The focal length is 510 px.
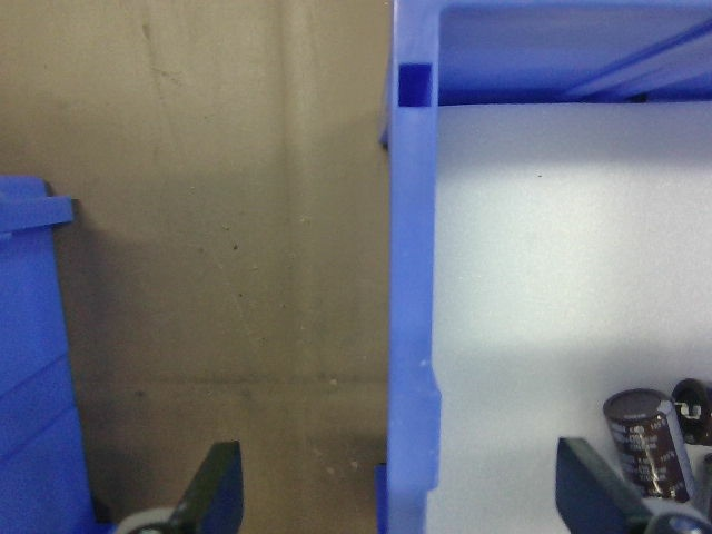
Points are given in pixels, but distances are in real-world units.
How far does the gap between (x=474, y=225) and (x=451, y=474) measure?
0.424 ft

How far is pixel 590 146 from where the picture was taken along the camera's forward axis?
239 mm

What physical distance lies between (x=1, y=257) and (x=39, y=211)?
2.6 cm

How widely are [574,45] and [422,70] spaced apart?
5.8 cm

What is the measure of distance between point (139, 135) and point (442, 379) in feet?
0.648

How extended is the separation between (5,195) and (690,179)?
311 millimetres

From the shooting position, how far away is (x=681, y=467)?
226 millimetres

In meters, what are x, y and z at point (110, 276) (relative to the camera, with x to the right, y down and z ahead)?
(-0.134, 0.005, 0.275)

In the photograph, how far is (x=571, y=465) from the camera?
0.443 ft

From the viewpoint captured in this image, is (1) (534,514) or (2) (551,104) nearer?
(2) (551,104)

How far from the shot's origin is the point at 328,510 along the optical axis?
29.5 centimetres

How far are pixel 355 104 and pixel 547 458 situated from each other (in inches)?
8.09

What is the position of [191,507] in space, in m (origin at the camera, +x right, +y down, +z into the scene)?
(-0.037, 0.053, 0.113)

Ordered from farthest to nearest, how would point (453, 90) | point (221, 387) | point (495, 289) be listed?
point (221, 387)
point (495, 289)
point (453, 90)

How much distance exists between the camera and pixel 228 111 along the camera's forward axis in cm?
26.0

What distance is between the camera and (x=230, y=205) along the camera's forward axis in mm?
267

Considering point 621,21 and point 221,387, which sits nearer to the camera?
point 621,21

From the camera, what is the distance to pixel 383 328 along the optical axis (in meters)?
0.277

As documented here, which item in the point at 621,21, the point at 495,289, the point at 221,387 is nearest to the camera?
the point at 621,21

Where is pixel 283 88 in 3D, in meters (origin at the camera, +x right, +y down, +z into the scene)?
(-0.039, -0.089, 0.257)

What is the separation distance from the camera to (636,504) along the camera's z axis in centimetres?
11.1

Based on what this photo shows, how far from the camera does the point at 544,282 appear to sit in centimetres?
24.9
